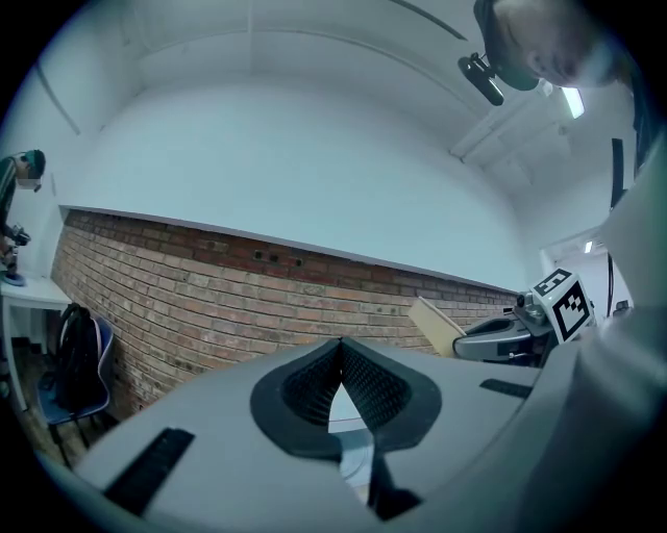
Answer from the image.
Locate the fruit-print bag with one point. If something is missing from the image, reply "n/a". n/a
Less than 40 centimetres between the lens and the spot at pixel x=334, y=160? No.
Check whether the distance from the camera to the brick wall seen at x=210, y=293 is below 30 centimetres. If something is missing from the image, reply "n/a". No.
